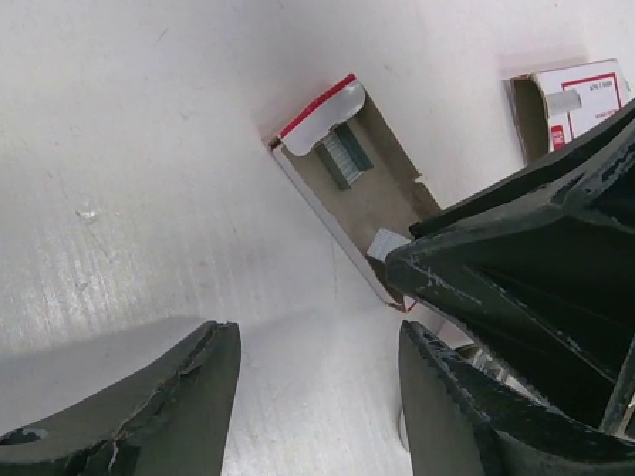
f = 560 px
Taking depth into account, the sleeve located at (577, 105) and the tray located at (350, 184) are 12 cm apart.
The estimated depth of the tray located at (350, 184) from the camera is 19 cm.
Of the pair the sleeve located at (577, 105) and the spot at (513, 247), the one farther out is the sleeve located at (577, 105).
The spot at (412, 68) and the spot at (182, 36) sit about 9 cm from each other.
The distance between the lens and the spot at (365, 202) is 19 cm.
